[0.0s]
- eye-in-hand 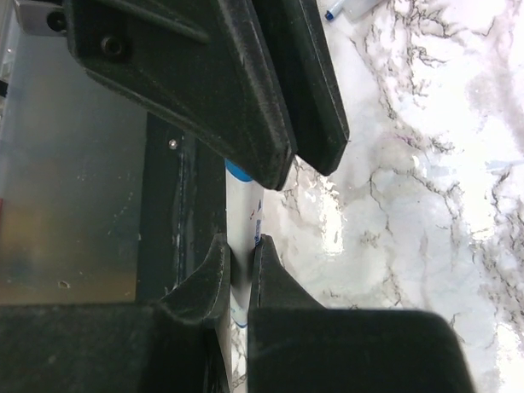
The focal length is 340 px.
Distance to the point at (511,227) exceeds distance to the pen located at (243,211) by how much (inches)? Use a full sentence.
The extra depth of the point at (511,227) over the pen located at (243,211) is 5.0 inches.
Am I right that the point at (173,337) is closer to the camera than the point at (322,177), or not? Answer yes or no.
Yes
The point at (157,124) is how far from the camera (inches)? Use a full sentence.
Judging by eye, the point at (157,124) is 16.8 inches from the camera.
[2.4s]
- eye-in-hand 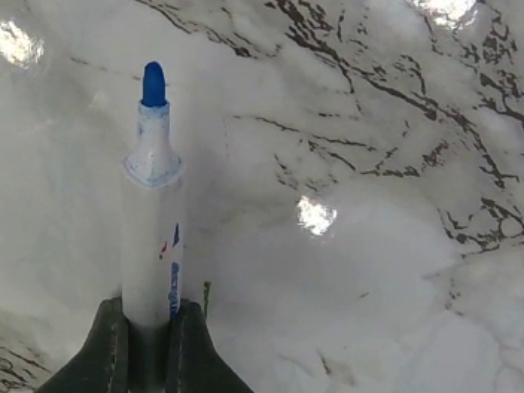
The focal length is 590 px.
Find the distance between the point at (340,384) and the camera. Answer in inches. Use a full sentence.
The image puts the point at (340,384) at a depth of 6.3 inches.
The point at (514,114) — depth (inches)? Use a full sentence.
In camera coordinates, the point at (514,114) has a depth of 5.1 inches.
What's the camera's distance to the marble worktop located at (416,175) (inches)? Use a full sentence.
The depth of the marble worktop located at (416,175) is 5.3 inches.
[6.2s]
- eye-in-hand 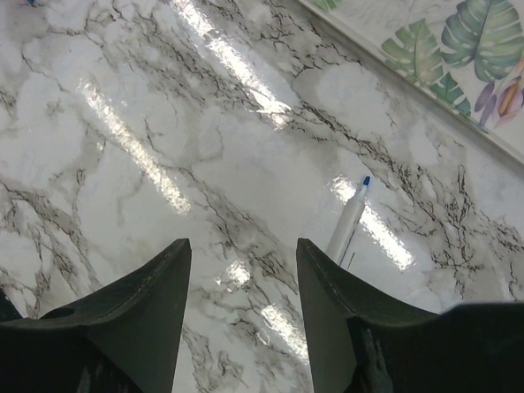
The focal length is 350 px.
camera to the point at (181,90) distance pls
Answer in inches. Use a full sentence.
The depth of the point at (181,90) is 10.9 inches.
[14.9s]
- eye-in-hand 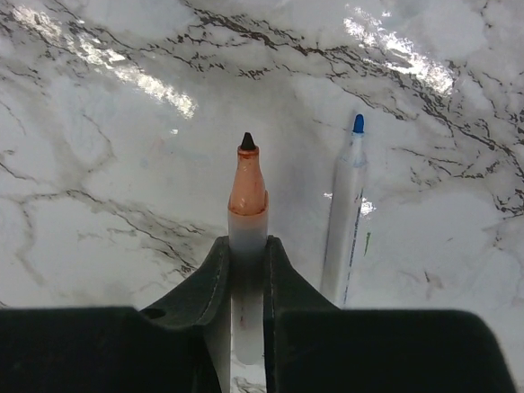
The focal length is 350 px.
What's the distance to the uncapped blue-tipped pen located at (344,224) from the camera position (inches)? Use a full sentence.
The distance from the camera to the uncapped blue-tipped pen located at (344,224) is 6.6 inches.
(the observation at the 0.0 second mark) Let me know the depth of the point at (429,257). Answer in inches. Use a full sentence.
The point at (429,257) is at a depth of 10.1 inches.
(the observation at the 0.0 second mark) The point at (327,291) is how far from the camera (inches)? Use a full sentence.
The camera's distance to the point at (327,291) comes out to 11.3 inches.
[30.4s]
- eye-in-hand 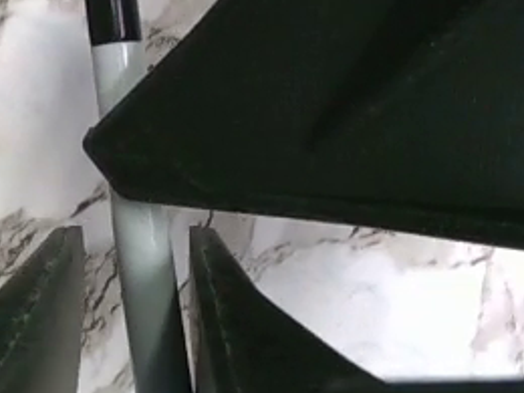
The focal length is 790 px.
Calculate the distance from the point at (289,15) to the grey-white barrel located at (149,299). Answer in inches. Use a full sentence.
The grey-white barrel located at (149,299) lies at a distance from the point at (289,15) of about 2.1 inches.
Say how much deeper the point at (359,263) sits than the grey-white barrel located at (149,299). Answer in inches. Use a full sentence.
Taking the grey-white barrel located at (149,299) as the reference, the point at (359,263) is farther away by 3.7 inches.
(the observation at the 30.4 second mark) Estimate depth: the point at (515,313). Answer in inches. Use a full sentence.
The camera is separated from the point at (515,313) by 9.6 inches.
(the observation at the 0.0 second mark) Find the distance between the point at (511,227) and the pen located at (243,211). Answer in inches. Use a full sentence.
The distance from the point at (511,227) to the pen located at (243,211) is 8.9 inches.
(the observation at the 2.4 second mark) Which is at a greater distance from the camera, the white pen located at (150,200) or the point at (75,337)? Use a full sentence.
When the white pen located at (150,200) and the point at (75,337) are compared by camera distance, the farther is the point at (75,337).
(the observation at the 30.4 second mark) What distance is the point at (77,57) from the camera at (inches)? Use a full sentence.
The point at (77,57) is at a depth of 7.5 inches.
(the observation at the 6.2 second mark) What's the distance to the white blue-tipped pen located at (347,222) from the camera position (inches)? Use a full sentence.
The image puts the white blue-tipped pen located at (347,222) at a depth of 10.4 inches.
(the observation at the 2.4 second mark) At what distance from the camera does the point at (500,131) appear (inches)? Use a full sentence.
The point at (500,131) is at a depth of 5.2 inches.
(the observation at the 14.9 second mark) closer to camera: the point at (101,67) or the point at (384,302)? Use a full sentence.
Between the point at (101,67) and the point at (384,302), the one more in the foreground is the point at (101,67).
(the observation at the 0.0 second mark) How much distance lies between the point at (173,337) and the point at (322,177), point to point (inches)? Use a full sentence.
A string stretched from the point at (173,337) to the point at (322,177) would measure 11.0 inches.
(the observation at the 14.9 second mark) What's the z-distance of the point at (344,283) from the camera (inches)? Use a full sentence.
The point at (344,283) lies at roughly 7.2 inches from the camera.
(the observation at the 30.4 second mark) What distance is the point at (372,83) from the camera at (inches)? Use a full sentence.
Seen from the camera, the point at (372,83) lies at a depth of 4.2 inches.
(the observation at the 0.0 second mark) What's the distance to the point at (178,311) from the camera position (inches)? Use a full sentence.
The camera's distance to the point at (178,311) comes out to 2.7 inches.
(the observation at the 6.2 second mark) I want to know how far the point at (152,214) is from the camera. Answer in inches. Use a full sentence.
The point at (152,214) has a depth from the camera of 11.1 inches.
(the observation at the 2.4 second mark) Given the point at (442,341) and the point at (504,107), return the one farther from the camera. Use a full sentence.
Seen from the camera, of the point at (442,341) and the point at (504,107) the further one is the point at (442,341).
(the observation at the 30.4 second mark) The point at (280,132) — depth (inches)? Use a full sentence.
The estimated depth of the point at (280,132) from the camera is 4.4 inches.
